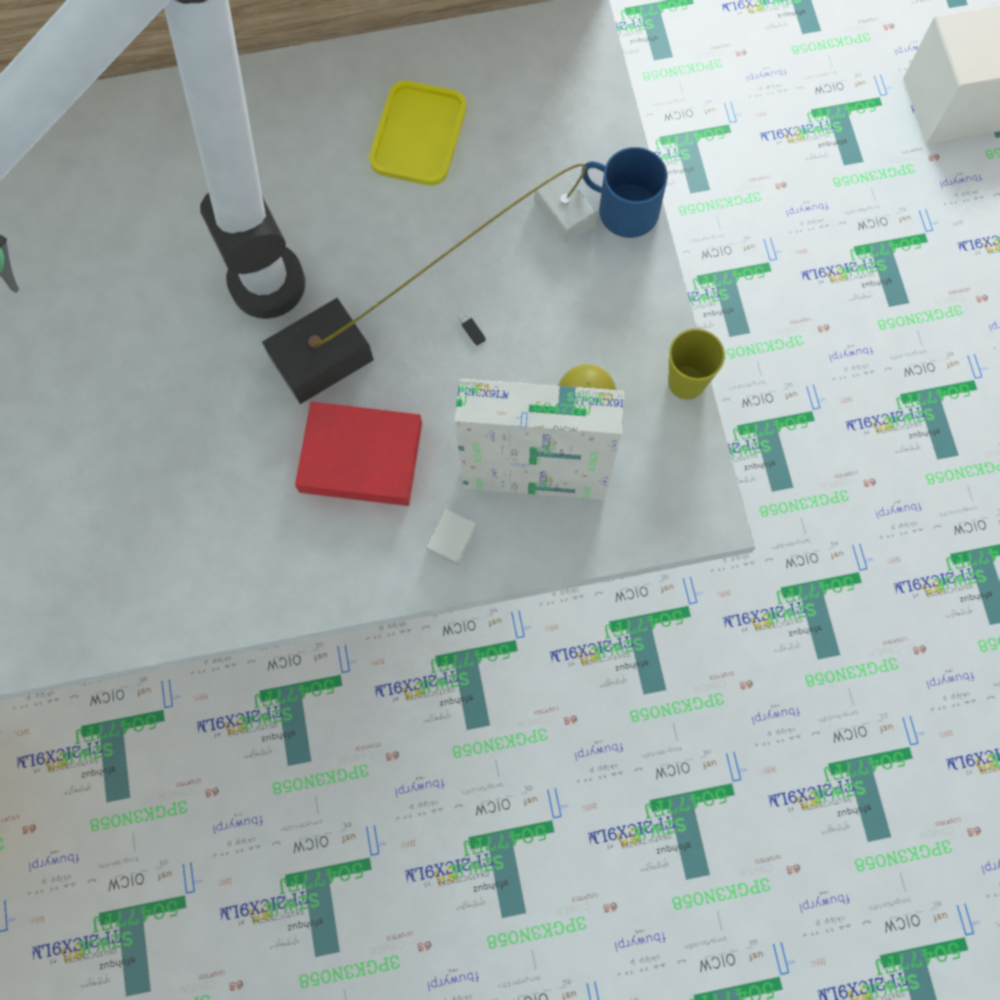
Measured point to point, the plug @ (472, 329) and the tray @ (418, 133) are 1.1 ft apart.
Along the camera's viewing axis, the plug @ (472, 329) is 5.6 ft out.
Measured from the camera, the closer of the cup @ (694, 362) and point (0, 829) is the cup @ (694, 362).
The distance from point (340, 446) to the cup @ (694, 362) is 1.7 ft.
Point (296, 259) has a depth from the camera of 5.7 ft.
